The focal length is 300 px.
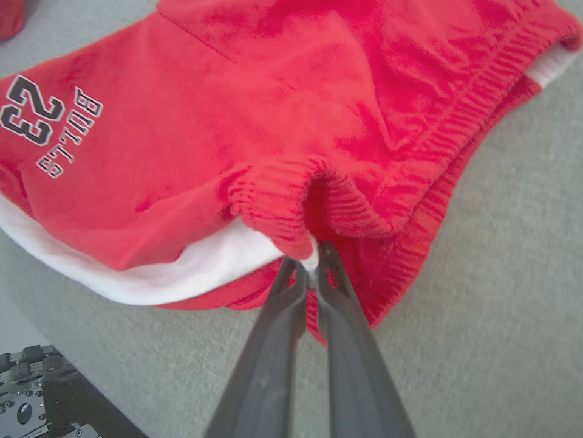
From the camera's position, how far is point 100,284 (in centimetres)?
15.4

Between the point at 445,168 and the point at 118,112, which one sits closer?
the point at 445,168

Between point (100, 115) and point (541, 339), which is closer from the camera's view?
point (541, 339)

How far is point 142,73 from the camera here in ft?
0.600

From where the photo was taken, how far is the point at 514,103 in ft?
0.384

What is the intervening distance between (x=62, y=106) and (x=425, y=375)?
25.1 cm

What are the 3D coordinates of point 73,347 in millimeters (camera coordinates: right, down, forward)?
(-131, 77, 188)

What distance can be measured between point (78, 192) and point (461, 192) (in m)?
0.204

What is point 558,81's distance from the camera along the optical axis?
121 millimetres

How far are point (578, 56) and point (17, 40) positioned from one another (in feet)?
1.357

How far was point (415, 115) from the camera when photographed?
0.384 ft

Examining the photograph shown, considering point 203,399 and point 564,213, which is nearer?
point 564,213

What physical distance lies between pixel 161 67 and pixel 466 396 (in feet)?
0.722

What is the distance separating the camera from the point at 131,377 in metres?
0.165

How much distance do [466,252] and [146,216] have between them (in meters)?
0.149

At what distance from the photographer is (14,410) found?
0.368 meters

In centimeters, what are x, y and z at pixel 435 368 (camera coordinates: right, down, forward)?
(5.5, 5.8, 10.9)

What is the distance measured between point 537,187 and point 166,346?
185 millimetres

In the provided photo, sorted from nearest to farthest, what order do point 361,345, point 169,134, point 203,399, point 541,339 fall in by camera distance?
1. point 361,345
2. point 541,339
3. point 203,399
4. point 169,134

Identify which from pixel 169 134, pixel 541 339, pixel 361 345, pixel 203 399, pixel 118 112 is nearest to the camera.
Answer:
pixel 361 345

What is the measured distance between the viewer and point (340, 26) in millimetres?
141

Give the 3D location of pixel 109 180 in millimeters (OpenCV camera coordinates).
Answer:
(-102, -21, 175)

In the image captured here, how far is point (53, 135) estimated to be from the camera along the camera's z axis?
0.196m
